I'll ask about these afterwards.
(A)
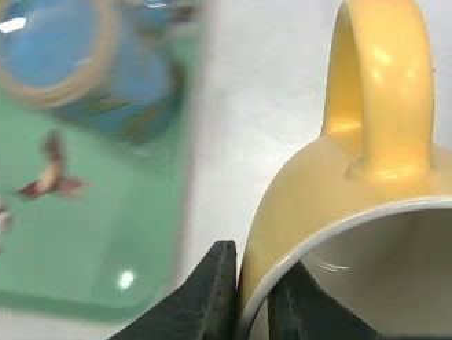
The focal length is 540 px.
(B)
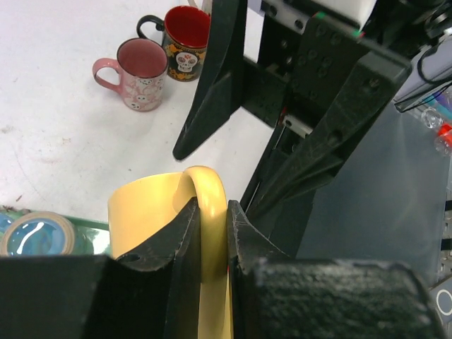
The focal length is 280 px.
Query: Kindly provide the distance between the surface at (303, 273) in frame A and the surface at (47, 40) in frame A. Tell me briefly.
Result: About 241mm, straight-line.
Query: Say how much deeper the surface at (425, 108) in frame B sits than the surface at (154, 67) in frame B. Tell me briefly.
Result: Roughly 359mm.
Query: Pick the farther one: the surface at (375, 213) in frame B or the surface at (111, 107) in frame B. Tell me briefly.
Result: the surface at (375, 213) in frame B
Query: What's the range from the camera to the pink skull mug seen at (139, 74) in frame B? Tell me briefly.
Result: Approximately 496mm.
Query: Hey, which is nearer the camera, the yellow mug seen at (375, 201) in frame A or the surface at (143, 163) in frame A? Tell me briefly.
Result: The yellow mug seen at (375, 201) in frame A, by the look of it.
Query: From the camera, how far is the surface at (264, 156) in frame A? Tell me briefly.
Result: The surface at (264, 156) in frame A sits about 383mm away.
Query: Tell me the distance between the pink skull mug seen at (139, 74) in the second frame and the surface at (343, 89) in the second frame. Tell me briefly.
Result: I'd say 432mm.
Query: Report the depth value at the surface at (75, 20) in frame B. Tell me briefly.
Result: Estimated at 591mm.
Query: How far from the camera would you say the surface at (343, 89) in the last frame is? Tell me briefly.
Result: Roughly 146mm.
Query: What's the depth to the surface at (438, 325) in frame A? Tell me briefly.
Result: About 165mm.
